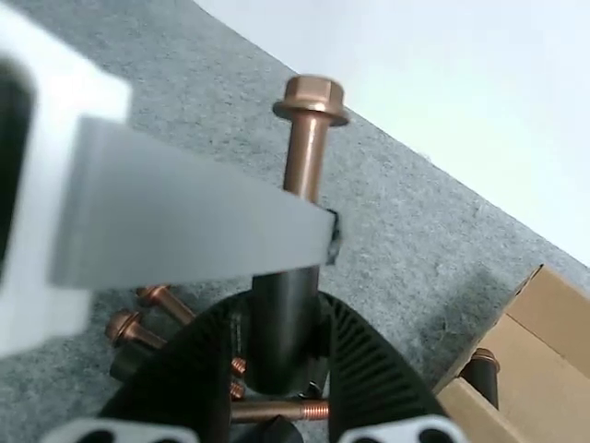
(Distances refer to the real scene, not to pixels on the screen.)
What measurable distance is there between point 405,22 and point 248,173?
0.735ft

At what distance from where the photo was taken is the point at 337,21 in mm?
440

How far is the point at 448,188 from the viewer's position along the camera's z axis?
42.0cm

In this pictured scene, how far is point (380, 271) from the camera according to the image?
0.297m

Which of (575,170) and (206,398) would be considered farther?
(575,170)

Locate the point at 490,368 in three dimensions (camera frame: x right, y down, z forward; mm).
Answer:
(106, 85, 241)

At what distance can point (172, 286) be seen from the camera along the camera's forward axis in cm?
23.2

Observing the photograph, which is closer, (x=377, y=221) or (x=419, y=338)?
(x=419, y=338)

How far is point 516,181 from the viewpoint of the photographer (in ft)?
1.337

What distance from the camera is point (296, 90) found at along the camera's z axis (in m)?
0.102

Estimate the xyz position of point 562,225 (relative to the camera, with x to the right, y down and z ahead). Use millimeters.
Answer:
(245, 3, 399)

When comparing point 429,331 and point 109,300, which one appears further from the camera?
point 429,331

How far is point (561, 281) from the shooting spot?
276 mm

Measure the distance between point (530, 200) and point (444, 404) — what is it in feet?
0.930

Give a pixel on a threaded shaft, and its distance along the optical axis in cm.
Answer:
[277,410], 19.3 cm

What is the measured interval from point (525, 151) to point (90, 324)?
0.382 metres

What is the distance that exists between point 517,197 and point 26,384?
1.361ft

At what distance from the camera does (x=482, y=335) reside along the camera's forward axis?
9.28 inches
